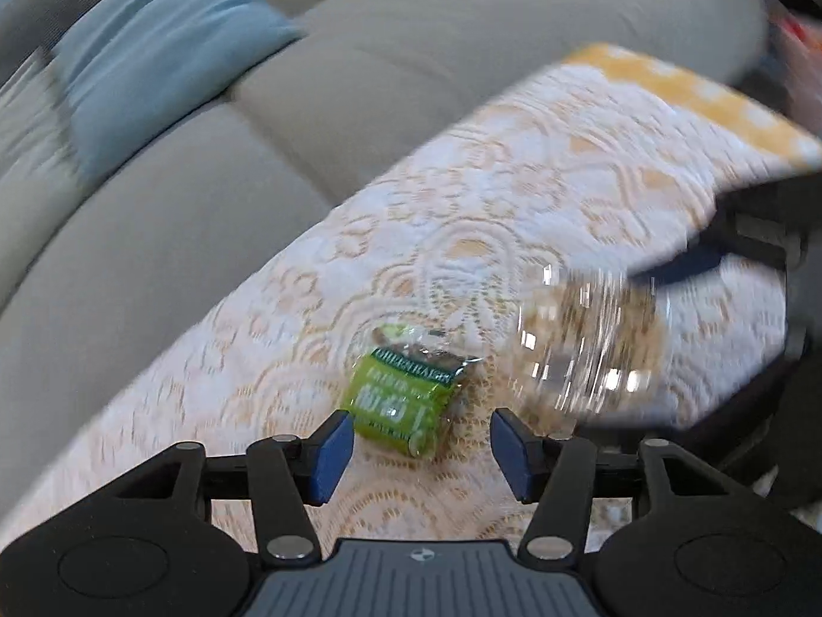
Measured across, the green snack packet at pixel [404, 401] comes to 5.3 centimeters.
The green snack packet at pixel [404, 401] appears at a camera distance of 22.0 centimeters.
